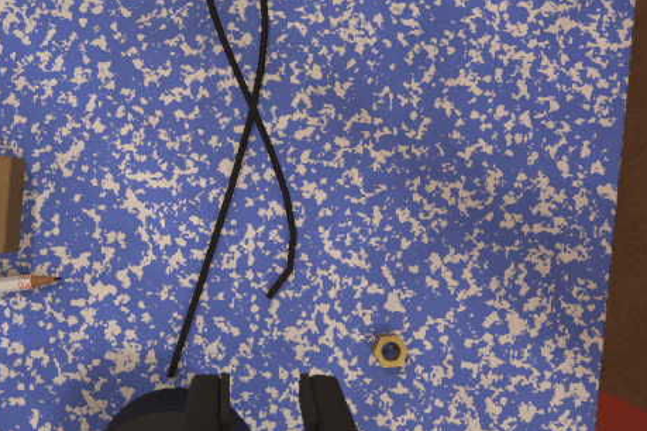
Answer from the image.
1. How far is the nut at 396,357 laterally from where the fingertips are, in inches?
3.9 in to the right
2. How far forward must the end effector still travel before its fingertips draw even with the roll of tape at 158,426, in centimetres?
about 17.7 cm
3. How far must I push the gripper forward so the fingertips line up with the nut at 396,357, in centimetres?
about 22.3 cm
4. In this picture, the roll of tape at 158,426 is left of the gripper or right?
left
